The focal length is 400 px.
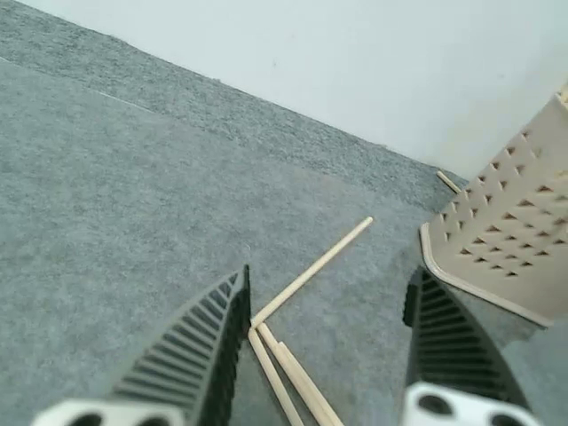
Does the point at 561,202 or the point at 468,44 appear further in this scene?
the point at 468,44

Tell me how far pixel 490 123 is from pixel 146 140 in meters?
0.413

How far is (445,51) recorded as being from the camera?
42.0cm

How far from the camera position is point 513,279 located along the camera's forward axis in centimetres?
32.2

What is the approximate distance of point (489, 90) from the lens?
45.3 centimetres

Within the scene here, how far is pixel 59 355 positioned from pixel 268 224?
5.37 inches

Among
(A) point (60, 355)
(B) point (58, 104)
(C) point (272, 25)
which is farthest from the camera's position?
(C) point (272, 25)

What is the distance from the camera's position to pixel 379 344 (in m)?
0.234

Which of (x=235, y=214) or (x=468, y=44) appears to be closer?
(x=235, y=214)

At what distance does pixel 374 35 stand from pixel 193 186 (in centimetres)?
27.3

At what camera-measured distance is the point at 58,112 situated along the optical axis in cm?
24.1

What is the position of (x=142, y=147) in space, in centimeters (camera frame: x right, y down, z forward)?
(-8.3, -3.9, 25.1)

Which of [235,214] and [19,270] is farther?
[235,214]

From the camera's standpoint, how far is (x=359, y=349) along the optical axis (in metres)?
0.226

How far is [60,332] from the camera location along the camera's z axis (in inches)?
6.60

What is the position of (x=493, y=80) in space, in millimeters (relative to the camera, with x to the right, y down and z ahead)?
(239, -143, 443)

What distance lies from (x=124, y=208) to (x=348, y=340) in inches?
5.60

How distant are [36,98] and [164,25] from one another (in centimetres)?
17.8

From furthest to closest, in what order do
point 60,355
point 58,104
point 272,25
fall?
point 272,25 > point 58,104 > point 60,355

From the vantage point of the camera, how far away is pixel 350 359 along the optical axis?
0.718 feet

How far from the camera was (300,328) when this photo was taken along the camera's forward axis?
214mm

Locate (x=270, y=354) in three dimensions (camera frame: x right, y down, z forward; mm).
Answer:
(-3, 71, 199)

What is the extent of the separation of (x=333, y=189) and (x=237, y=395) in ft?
0.580
